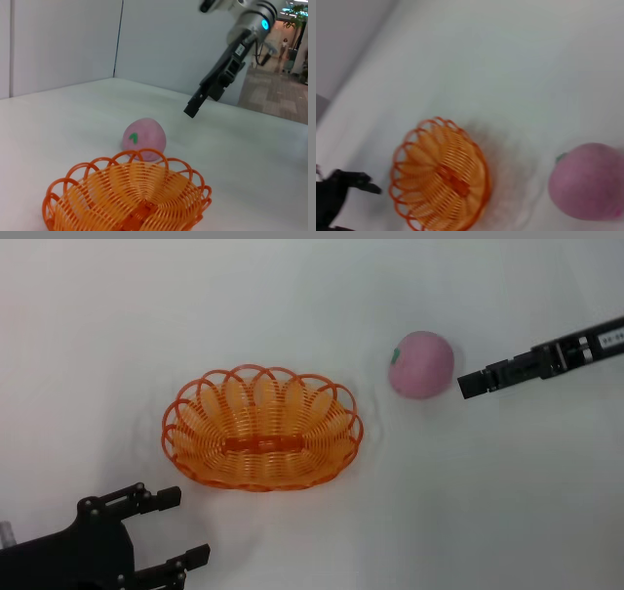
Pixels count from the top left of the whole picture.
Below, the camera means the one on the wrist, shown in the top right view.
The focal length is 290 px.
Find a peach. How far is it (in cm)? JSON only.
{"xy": [587, 180], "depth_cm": 22.1}
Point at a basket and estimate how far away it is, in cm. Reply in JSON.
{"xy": [436, 178], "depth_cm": 38.8}
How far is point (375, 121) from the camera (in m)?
0.585
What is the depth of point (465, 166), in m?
0.363
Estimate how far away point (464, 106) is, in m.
0.429
